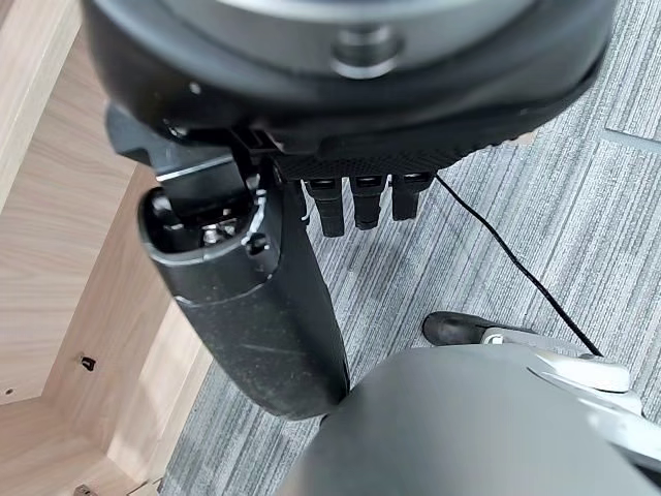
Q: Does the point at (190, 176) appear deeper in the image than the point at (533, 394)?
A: no
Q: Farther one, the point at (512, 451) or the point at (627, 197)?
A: The point at (627, 197) lies farther out.
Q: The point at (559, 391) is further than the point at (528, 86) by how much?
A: About 5.7cm.
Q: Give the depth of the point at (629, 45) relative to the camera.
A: Close to 52.6cm.
